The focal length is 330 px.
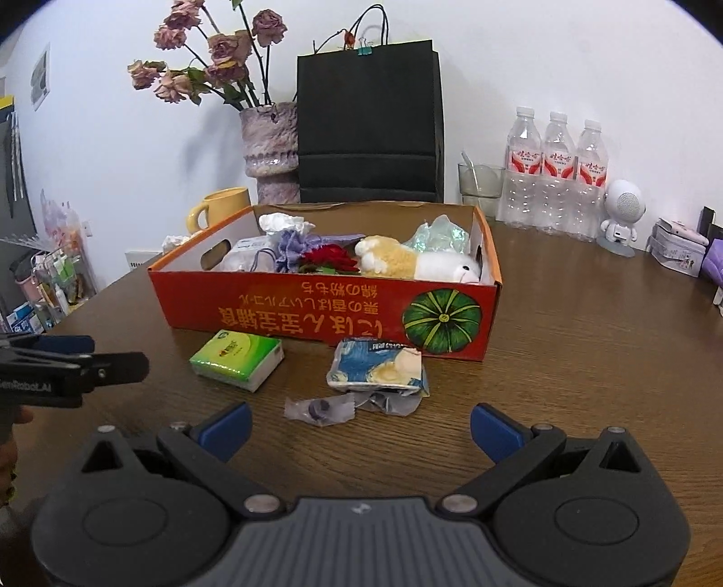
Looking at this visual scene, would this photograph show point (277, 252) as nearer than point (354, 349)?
No

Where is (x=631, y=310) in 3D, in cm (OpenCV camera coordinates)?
(33.5, -1.9, 31.7)

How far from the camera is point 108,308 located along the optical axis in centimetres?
39.7

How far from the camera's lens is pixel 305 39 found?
0.511 m

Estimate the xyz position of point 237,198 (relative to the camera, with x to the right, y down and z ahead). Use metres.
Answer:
(-0.236, -0.243, 0.580)

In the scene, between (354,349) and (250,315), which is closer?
(354,349)

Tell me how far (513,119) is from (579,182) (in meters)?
0.166

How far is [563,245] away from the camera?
487 mm

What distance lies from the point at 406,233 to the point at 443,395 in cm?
27.0

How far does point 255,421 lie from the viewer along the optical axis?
8.91 inches

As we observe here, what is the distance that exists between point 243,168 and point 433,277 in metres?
0.678

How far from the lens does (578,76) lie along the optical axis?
37.8 cm

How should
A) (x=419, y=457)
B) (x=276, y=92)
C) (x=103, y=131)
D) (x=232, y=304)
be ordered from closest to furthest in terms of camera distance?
(x=419, y=457) → (x=232, y=304) → (x=276, y=92) → (x=103, y=131)

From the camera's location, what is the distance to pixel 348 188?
56.6 cm

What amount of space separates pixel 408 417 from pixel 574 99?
0.615 m

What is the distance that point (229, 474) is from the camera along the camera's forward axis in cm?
6.4

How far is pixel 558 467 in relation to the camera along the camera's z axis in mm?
75
